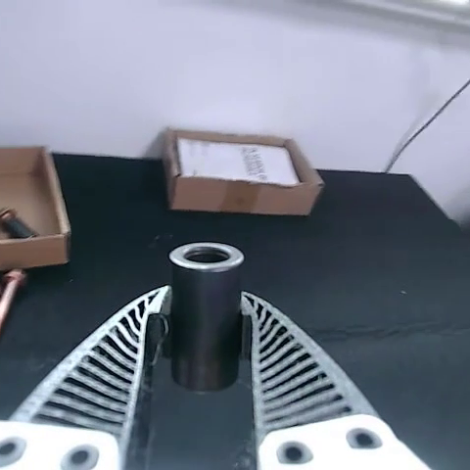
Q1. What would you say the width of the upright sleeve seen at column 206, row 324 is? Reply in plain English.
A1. The upright sleeve seen at column 206, row 324 is approximately 20 mm in width.

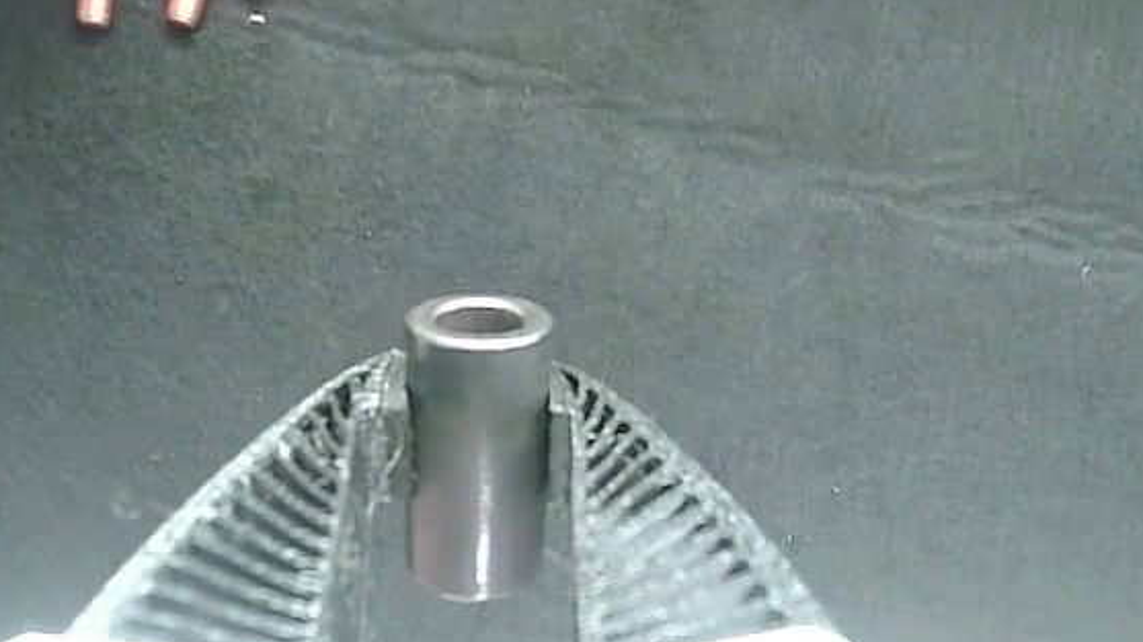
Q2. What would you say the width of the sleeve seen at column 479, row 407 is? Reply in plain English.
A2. The sleeve seen at column 479, row 407 is approximately 18 mm in width.

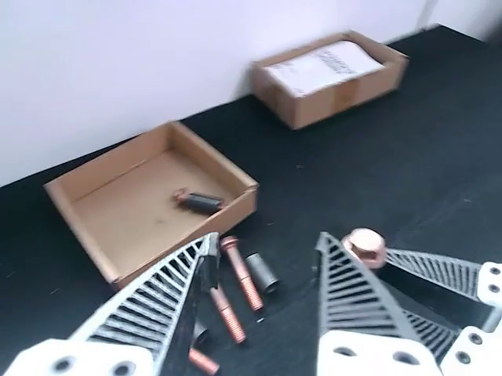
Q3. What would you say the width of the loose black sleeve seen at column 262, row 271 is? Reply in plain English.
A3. The loose black sleeve seen at column 262, row 271 is approximately 18 mm in width.

